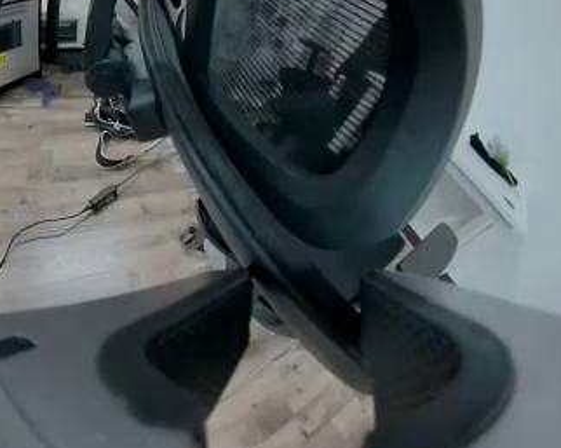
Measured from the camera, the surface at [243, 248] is 12.3 centimeters away.
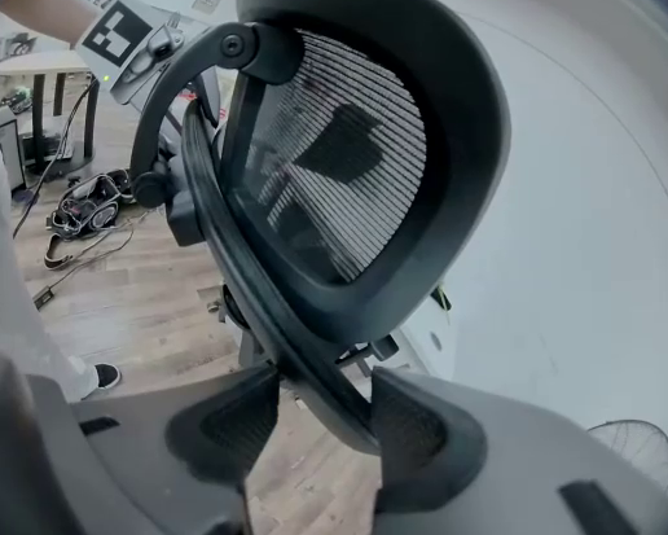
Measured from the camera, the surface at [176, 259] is 89.0 centimeters away.
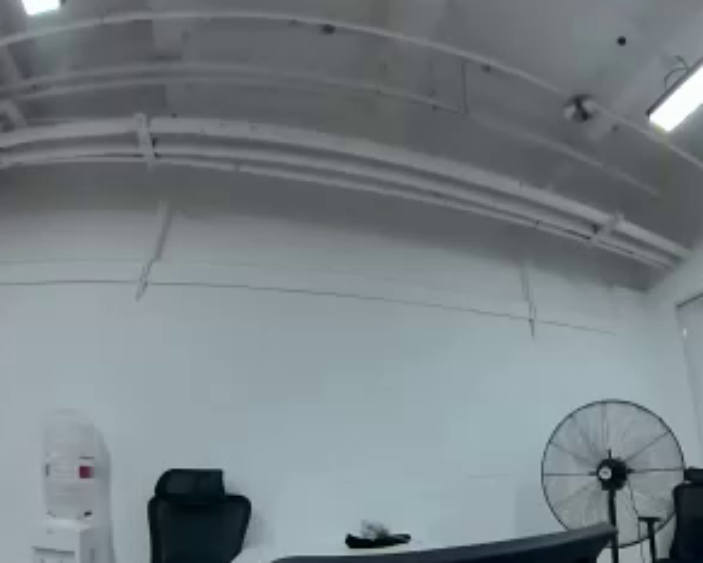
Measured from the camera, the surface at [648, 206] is 291.3 centimeters away.
